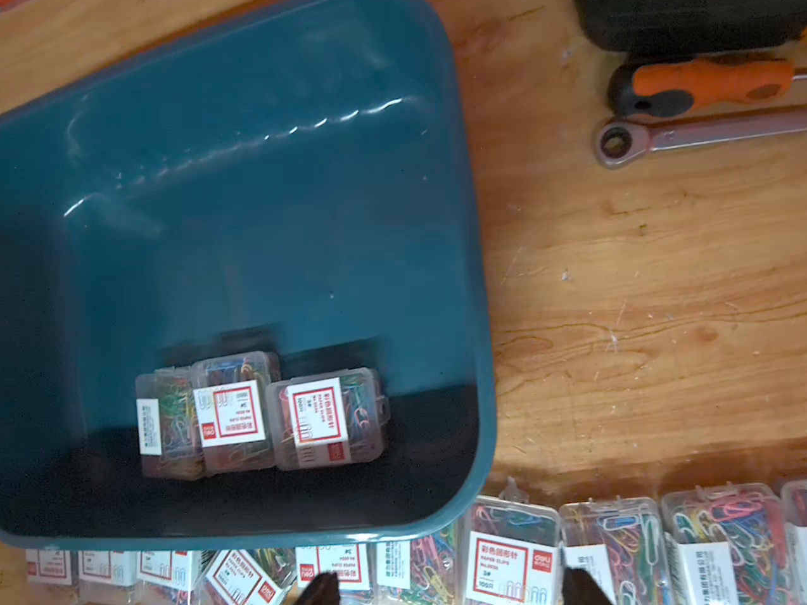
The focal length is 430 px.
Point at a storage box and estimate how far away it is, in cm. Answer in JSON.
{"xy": [185, 213], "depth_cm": 30.8}
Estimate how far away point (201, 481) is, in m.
0.292
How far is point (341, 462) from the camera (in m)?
0.256
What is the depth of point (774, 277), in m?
0.220
